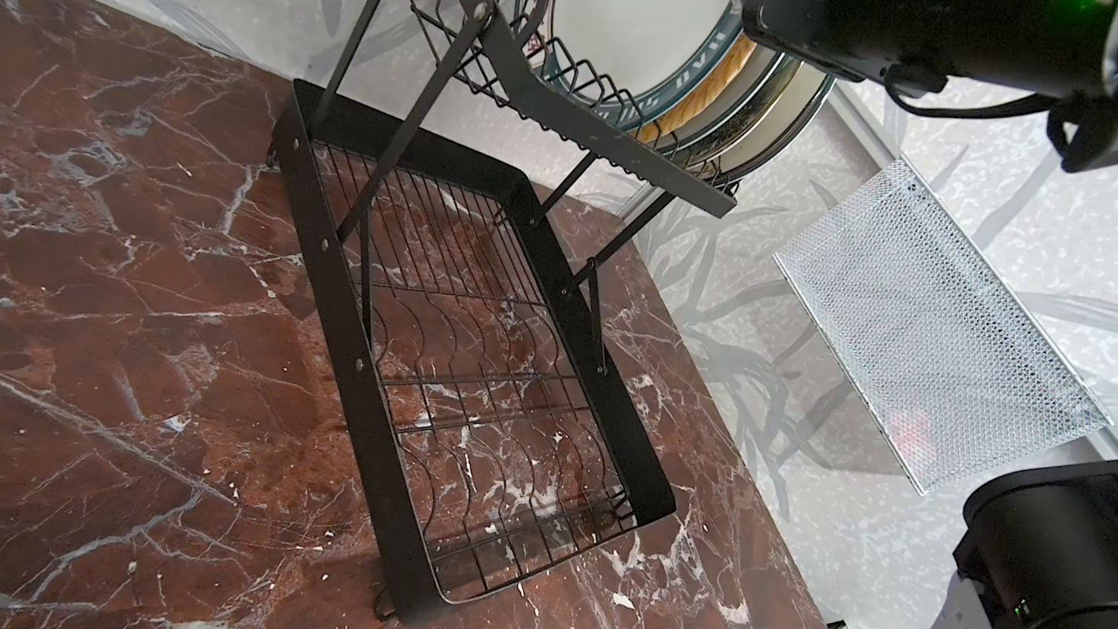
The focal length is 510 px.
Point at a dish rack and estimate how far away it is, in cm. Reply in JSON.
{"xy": [512, 471], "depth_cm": 46.6}
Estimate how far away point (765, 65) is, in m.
0.321
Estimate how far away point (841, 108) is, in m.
0.743
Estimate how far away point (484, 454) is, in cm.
45.4
